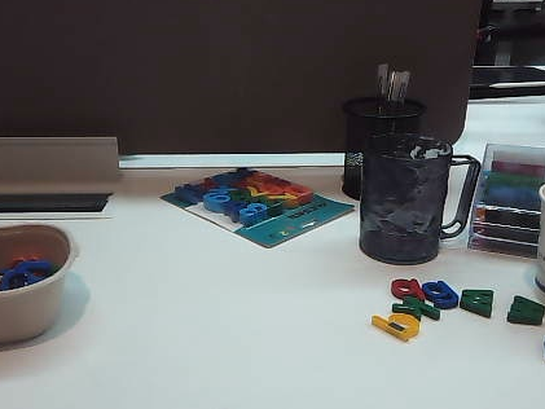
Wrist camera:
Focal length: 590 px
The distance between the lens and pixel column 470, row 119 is 37.4 in.
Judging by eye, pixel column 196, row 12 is 26.0 in from the camera.
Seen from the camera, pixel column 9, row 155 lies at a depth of 26.9 in.
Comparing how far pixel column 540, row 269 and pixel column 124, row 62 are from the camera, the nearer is pixel column 540, row 269.
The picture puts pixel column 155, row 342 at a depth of 16.0 in.
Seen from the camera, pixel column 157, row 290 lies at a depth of 18.5 in.
